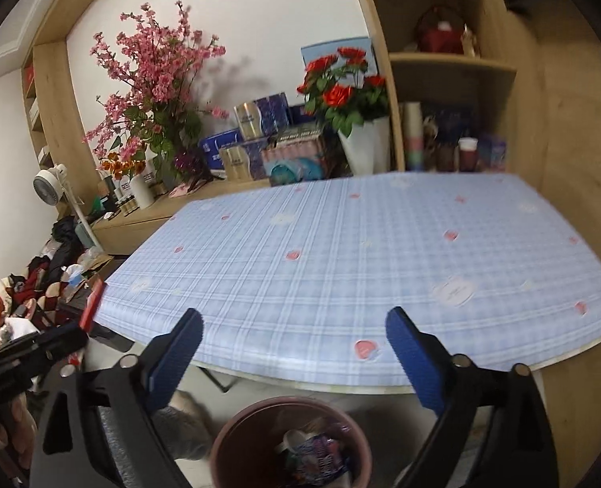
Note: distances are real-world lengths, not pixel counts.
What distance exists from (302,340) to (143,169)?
1.317 meters

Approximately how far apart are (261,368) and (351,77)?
82.3cm

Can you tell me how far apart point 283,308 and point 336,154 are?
0.718 metres

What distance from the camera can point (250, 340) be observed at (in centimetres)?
31.0

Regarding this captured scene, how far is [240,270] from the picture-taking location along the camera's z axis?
451 mm

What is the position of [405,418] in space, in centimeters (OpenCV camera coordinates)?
(30.5, 50.0, 52.4)

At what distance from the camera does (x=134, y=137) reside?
2.512ft

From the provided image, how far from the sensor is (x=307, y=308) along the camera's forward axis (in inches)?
13.36

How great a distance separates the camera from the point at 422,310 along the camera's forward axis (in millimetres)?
287

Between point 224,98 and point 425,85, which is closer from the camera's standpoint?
point 425,85

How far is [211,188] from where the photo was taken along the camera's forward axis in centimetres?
108.7

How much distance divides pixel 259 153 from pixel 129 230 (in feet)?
2.946

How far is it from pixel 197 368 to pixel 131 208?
1.035 m

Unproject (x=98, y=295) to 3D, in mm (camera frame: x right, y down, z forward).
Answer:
(-162, 42, 144)

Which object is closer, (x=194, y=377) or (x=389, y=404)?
(x=389, y=404)

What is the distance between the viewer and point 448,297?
0.289 meters

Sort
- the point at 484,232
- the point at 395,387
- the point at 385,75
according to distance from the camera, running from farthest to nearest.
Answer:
the point at 385,75 → the point at 484,232 → the point at 395,387

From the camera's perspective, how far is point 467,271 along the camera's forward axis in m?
0.315

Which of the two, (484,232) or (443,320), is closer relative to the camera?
(443,320)

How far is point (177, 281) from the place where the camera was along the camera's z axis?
46.4 centimetres

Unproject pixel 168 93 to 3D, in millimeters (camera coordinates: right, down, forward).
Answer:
(-585, -672, 828)

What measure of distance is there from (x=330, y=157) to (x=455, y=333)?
2.363 ft

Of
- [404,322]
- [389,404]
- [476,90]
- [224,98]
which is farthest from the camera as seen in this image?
[224,98]
